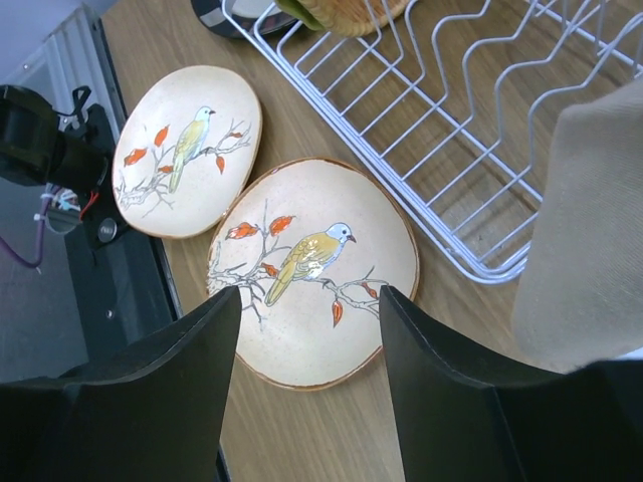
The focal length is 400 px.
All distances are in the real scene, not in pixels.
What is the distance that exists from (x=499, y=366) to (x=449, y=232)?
25.6 cm

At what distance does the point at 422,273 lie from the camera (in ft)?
1.075

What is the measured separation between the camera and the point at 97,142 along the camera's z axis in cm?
51.1

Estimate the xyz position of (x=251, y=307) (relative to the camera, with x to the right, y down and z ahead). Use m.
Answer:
(-0.068, 0.061, 0.370)

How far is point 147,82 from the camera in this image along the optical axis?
0.506 meters

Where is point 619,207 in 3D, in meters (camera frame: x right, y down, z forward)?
(0.075, -0.009, 0.099)

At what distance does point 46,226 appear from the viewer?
1.716 feet

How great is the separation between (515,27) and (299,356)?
33.8 centimetres

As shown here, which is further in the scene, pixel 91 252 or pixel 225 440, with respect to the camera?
pixel 91 252

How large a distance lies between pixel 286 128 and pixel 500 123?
204 mm

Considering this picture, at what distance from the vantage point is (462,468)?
66 millimetres

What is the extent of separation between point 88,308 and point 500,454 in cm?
51.3

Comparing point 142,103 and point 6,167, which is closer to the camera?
point 6,167

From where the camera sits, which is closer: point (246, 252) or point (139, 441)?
point (139, 441)

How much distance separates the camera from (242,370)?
14.75 inches

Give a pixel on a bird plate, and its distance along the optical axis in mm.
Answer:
(311, 265), 355 mm

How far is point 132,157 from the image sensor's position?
0.466 metres

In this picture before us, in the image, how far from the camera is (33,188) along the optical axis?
21.84 inches
